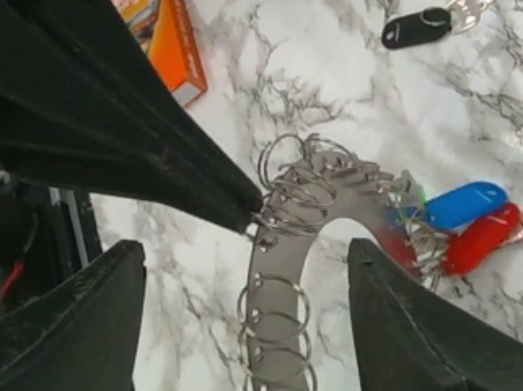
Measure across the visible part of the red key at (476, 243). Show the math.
Actual span ~ 4.7 cm
Edges: (442, 267), (522, 213)
Apparent span = sqrt((522 - 442)**2 + (267 - 213)**2) = 97 px
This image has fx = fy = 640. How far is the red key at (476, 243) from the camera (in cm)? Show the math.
Distance = focal length * actual span / apparent span = 640 * 4.7 / 97 = 31.0 cm
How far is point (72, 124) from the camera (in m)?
0.158
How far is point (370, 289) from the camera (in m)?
0.114
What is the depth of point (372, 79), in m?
0.415
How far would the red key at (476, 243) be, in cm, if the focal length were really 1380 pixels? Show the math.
Distance = focal length * actual span / apparent span = 1380 * 4.7 / 97 = 66.9 cm
